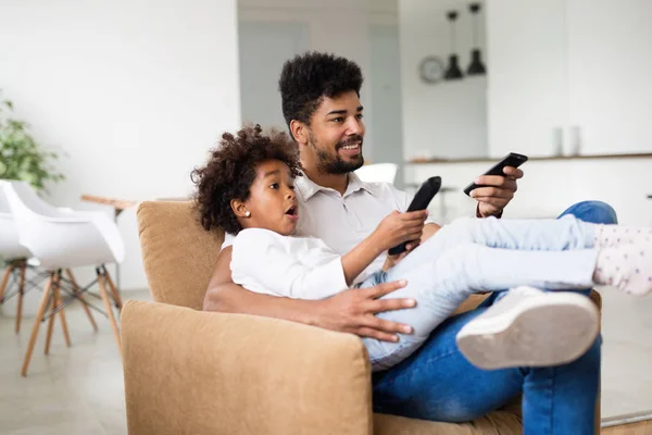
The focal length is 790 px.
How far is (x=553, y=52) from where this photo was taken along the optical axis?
7.82 metres

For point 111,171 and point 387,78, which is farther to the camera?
point 387,78

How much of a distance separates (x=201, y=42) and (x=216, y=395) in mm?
5690

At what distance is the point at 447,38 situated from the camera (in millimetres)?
10383

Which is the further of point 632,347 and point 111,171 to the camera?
point 111,171

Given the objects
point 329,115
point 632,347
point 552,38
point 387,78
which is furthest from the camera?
point 387,78

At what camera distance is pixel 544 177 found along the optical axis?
7.22 meters

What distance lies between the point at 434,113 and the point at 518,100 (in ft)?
7.56

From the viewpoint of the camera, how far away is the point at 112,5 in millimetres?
6551

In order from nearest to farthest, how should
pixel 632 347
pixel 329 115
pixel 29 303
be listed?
pixel 329 115
pixel 632 347
pixel 29 303

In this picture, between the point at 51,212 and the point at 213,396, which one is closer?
the point at 213,396

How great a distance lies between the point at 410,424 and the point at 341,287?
0.30 m

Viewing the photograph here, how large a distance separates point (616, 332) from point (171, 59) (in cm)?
428

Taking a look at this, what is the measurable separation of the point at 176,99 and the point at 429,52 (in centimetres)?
470

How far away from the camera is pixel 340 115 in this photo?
211 cm

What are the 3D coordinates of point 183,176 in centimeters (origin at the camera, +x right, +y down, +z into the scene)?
(-122, -35, 674)

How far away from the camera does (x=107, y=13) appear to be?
6.54m

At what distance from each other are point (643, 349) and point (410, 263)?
2.66 meters

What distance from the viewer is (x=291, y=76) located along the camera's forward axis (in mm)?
2174

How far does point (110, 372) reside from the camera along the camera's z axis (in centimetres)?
384

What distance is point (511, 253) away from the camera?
1365 millimetres

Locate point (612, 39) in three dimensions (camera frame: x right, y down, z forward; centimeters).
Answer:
(251, -156, 695)

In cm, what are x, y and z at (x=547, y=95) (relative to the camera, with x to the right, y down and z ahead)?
(220, -122, 789)
